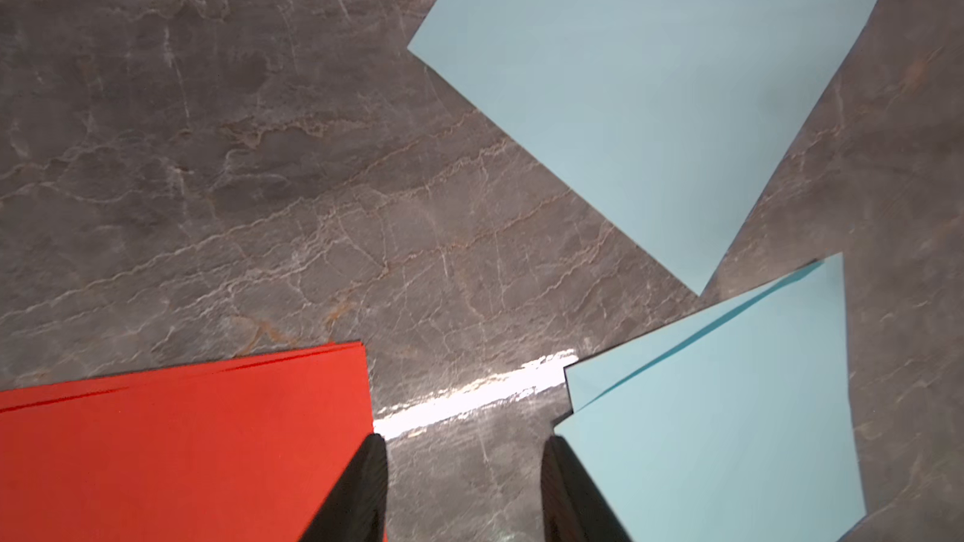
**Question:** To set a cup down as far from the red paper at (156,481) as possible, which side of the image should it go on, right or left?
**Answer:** Right.

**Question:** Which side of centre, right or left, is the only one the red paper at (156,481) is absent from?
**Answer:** Right.

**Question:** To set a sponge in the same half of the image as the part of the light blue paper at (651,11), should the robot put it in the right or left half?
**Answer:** Right.

